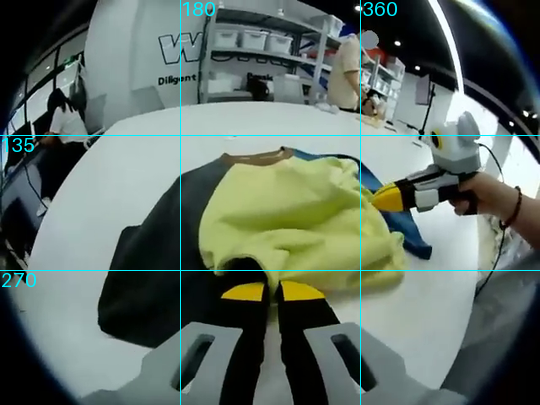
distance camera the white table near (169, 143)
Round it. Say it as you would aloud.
Thirty-five centimetres
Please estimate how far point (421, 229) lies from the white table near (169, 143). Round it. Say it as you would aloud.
Fifty-four centimetres
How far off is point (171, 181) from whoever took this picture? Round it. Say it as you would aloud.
Twenty-four centimetres
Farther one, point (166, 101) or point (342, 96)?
Point (166, 101)
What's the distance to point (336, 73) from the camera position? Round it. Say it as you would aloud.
One hundred eighteen centimetres
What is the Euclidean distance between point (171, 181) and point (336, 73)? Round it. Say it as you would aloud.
One hundred fifty-eight centimetres
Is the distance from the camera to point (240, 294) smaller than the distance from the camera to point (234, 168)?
Yes
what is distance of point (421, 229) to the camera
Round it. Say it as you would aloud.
Twenty-three centimetres
